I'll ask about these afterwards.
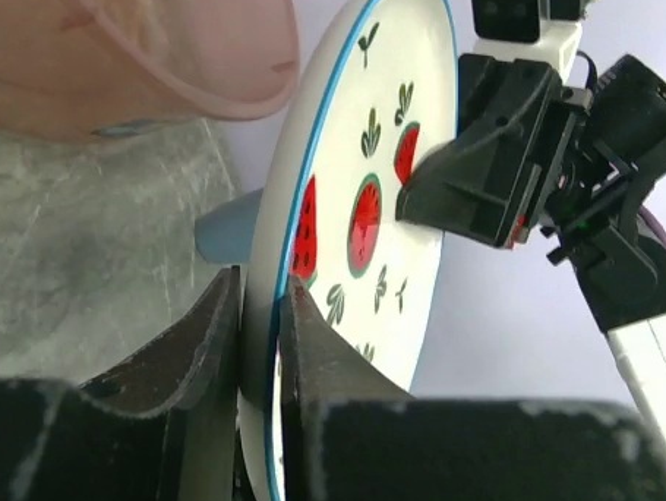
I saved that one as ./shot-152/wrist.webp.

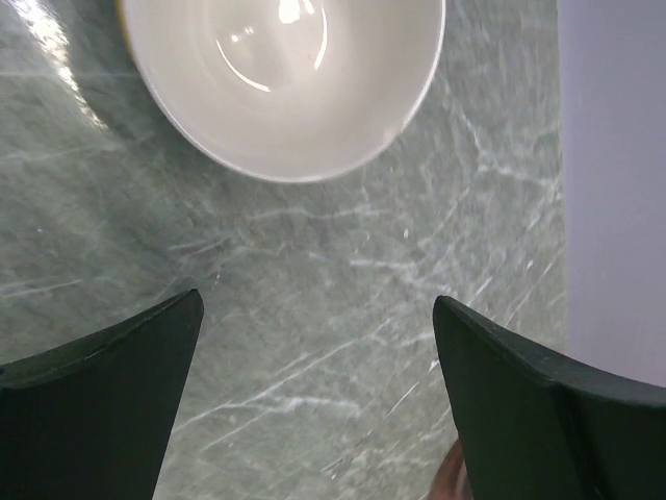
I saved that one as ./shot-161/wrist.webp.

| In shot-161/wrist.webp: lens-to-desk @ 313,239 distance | 31.5 cm |
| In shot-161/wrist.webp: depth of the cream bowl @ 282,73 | 19.6 cm |
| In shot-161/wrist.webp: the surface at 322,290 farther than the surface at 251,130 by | 15.4 cm |
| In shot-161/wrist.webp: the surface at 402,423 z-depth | 46.0 cm |
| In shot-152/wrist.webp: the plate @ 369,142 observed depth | 22.0 cm |
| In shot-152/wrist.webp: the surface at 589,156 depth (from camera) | 37.2 cm |
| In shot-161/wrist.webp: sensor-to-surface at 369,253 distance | 35.5 cm |
